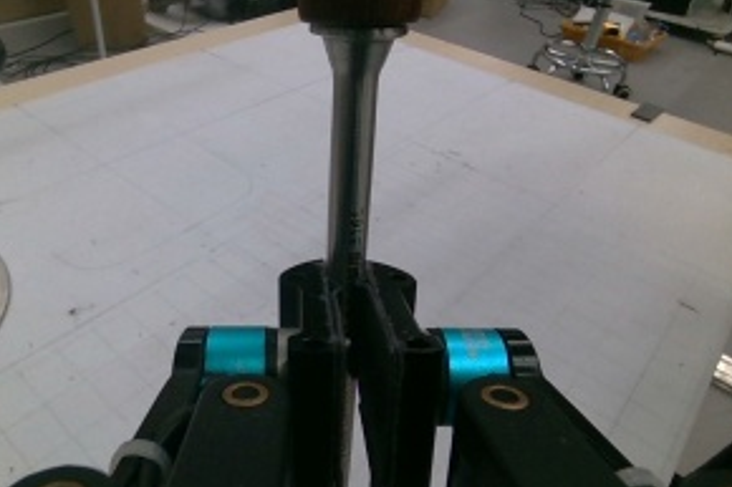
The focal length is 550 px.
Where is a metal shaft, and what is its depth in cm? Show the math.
Location: (359, 46)
Opposite edges: (351, 281), (359, 29)
Size in the image = √((359 - 351)² + (281 - 29)²) = 252 px
Physical size ≈ 4.1 cm
Depth = focal length × physical size / size in the image = 550 × 4.1 / 252 = 8.9 cm
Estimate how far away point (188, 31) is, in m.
2.34
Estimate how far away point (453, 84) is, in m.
0.54
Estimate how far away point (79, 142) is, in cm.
41.2
